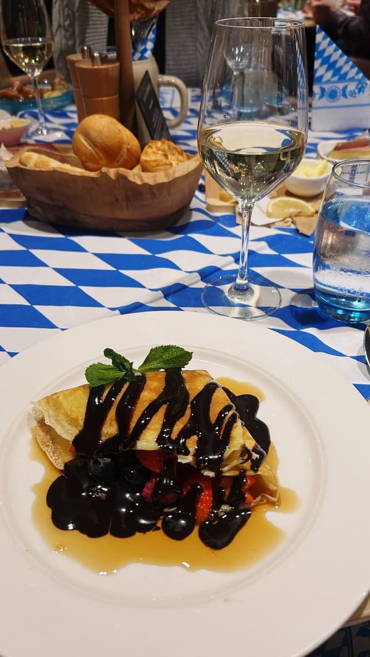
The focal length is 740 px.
camera proximity the point at [71, 208] vs the wine glass seen at [253, 135] - the wine glass seen at [253, 135]
camera proximity the point at [235, 531] vs the point at [33, 360] - the point at [235, 531]
camera proximity the point at [368, 262] vs the crepe - the crepe
the mint sprig distance to camera - 0.513 m
